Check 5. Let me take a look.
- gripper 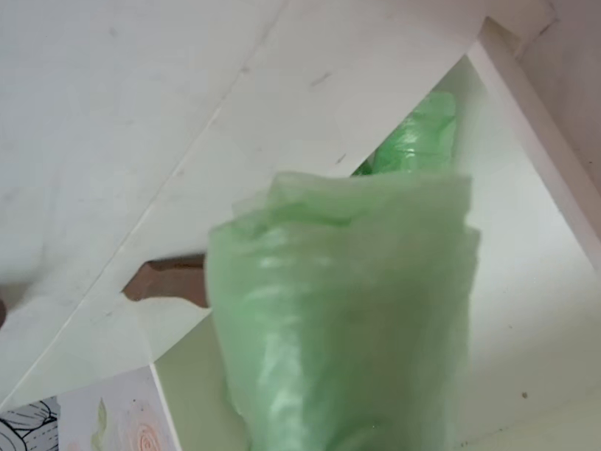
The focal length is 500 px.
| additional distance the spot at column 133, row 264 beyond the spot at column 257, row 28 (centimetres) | 6.5 |
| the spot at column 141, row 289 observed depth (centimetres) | 17.7 |
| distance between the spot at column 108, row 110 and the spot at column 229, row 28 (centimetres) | 2.9 |
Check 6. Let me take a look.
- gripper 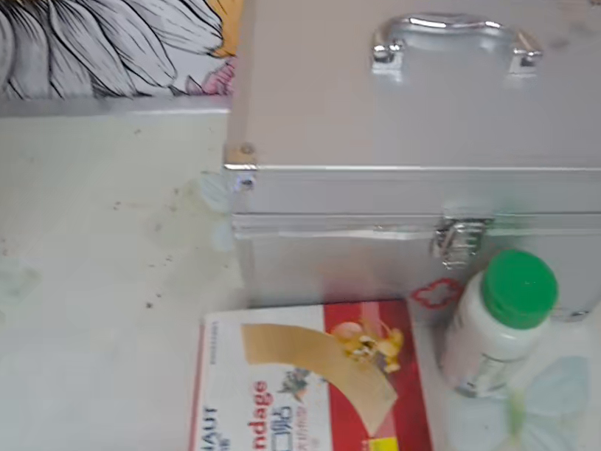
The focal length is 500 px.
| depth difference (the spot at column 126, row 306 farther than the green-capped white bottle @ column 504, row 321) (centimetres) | 11.6 |
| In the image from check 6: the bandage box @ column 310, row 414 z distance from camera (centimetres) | 28.7 |
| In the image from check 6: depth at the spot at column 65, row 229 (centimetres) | 41.7 |
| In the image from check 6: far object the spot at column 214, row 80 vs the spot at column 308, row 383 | spot at column 214, row 80 |
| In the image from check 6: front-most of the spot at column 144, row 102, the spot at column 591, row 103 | spot at column 591, row 103 |
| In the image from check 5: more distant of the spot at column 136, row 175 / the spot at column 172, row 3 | spot at column 136, row 175 |
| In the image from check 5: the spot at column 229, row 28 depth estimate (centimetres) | 10.0 |
